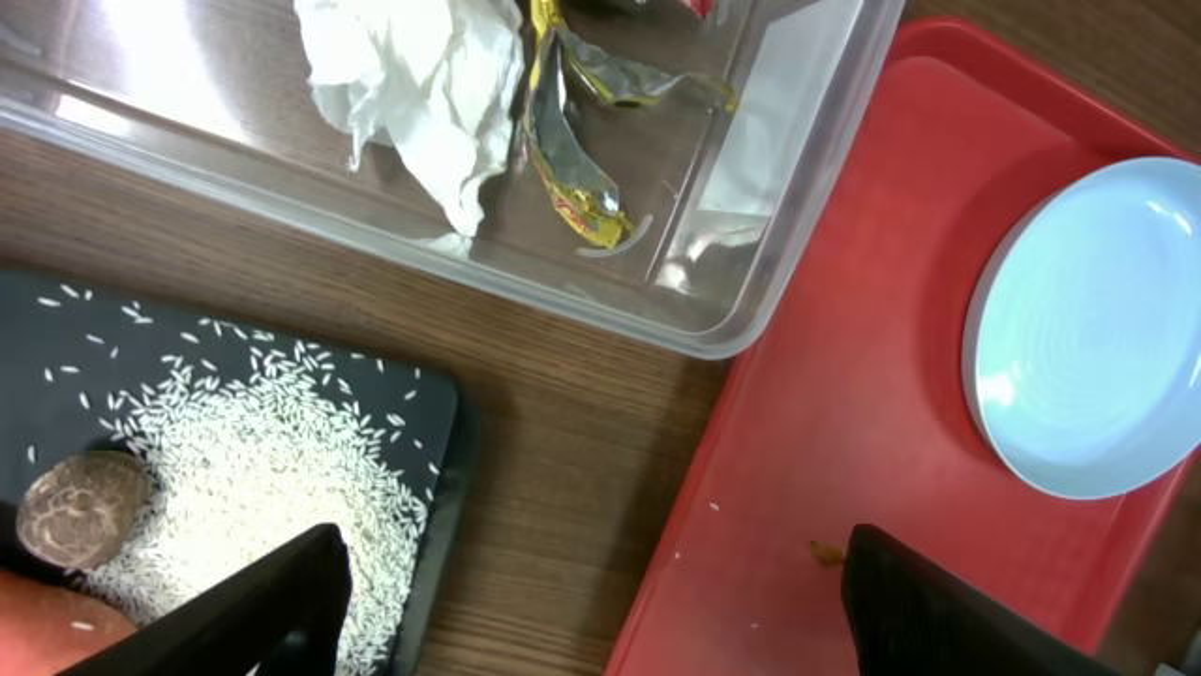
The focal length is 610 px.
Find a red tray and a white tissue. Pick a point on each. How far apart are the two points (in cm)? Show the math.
Red tray: pixel (845, 444), depth: about 32.3 cm
White tissue: pixel (415, 59), depth: about 22.2 cm
Difference across the image: about 25.3 cm
Depth difference = 32.3 - 22.2 = 10.1 cm
Total distance = sqrt(difference across the image^2 + depth difference^2) = sqrt(25.3^2 + 10.1^2) = 27.2 cm
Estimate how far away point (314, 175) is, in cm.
24.9
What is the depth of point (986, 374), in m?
0.33
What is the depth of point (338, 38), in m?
0.20
